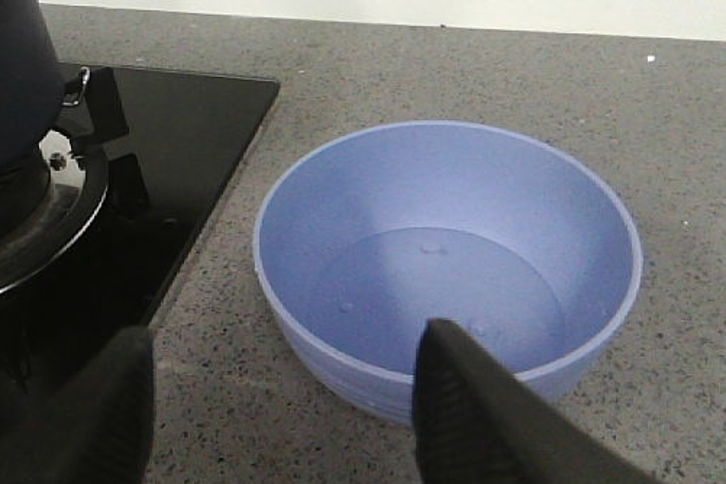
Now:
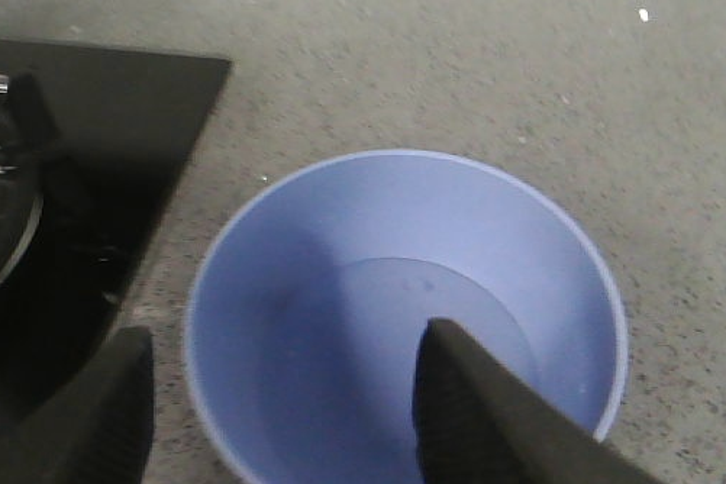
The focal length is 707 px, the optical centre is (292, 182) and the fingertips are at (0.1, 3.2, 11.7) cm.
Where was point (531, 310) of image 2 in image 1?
[555, 266]
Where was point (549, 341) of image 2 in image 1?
[574, 288]
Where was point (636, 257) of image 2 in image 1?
[651, 242]
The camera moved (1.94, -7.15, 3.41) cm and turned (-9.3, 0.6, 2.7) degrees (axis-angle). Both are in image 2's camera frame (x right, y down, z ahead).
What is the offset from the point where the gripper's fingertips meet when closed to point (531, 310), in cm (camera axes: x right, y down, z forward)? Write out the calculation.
In image 1: (555, 266)
Lens distortion: small
With the camera's turn undone = (555, 266) rotated by (9.3, -0.6, -2.7) degrees = (546, 139)
Shift in y = 139 - 310 = -171 px
Pixels from centre = 139 - 182 = -43 px
Depth = (focal length * move down - pixels from centre * move ahead) / shift = (707 * (-7.15) - (-43) * 3.41) / (-171) = (-5055.05 - (-146.63)) / (-171) = -4908.42 / (-171) = 28.7 cm
Right of the camera = (x - centre x) * depth / focal length = (531 - 292) * 28.7 / 707 = 9.7 cm
Down from the camera = (y - centre y) * depth / focal length = (310 - 182) * 28.7 / 707 = 5.2 cm
Offset = (right, down, depth) - fingertips = (9.7, 5.2, 28.7) - (0.1, 3.2, 11.7) = (9.6, 2.0, 17.0) cm
Between the fingers? no
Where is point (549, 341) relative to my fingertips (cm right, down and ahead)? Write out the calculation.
In image 1: (574, 288)
Lens distortion: small
With the camera's turn undone = (574, 288) rotated by (9.3, -0.6, -2.7) degrees = (565, 159)
Shift in y = 159 - 341 = -182 px
Pixels from centre = 159 - 182 = -23 px
Depth = (focal length * move down - pixels from centre * move ahead) / shift = (707 * (-7.15) - (-23) * 3.41) / (-182) = (-5055.05 - (-78.43)) / (-182) = -4976.62 / (-182) = 27.3 cm
Right of the camera = (x - centre x) * depth / focal length = (549 - 292) * 27.3 / 707 = 9.9 cm
Down from the camera = (y - centre y) * depth / focal length = (341 - 182) * 27.3 / 707 = 6.1 cm
Offset = (right, down, depth) - fingertips = (9.9, 6.1, 27.3) - (0.1, 3.2, 11.7) = (9.8, 2.9, 15.6) cm
Between the fingers? no
